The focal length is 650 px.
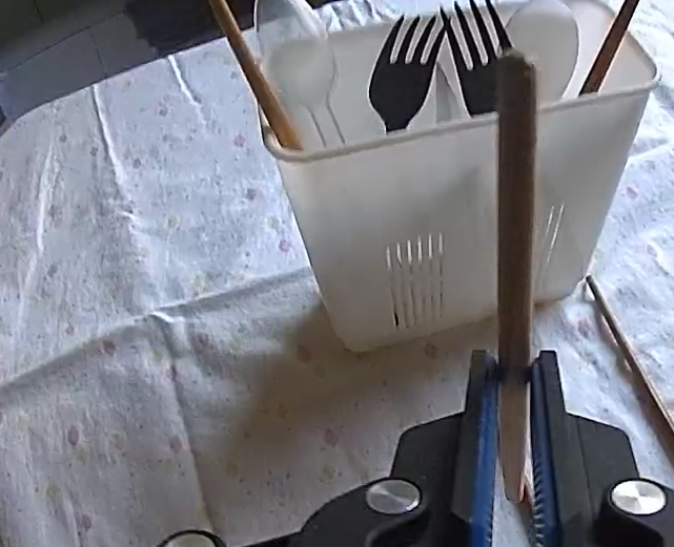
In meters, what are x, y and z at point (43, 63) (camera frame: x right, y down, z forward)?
(-0.900, -0.574, 1.707)

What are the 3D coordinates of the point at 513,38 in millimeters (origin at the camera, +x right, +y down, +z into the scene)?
(68, -94, 238)

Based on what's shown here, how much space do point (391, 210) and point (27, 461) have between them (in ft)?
0.839

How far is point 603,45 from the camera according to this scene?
0.227 metres

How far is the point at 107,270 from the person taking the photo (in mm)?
388

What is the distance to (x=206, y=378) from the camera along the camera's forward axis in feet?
1.120

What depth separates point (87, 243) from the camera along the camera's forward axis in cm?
40.3

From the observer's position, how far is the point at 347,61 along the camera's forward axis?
0.810 ft

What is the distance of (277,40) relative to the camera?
0.768 feet

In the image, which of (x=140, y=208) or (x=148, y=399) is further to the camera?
(x=140, y=208)

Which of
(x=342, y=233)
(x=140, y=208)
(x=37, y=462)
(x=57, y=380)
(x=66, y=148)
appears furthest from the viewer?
(x=66, y=148)

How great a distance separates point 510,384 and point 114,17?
196.6 cm

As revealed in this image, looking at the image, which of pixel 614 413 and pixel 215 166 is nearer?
pixel 614 413

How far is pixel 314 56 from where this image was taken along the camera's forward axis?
242mm

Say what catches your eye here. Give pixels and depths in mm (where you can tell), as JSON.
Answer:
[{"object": "wooden chopstick", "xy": [515, 198]}, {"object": "flowered tablecloth", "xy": [147, 281], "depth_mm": 378}, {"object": "white utensil caddy", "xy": [456, 198], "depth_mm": 238}]

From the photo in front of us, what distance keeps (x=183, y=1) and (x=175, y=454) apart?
5.647 feet

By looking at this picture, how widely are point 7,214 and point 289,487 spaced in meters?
0.284

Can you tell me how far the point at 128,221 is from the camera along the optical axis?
40.5cm
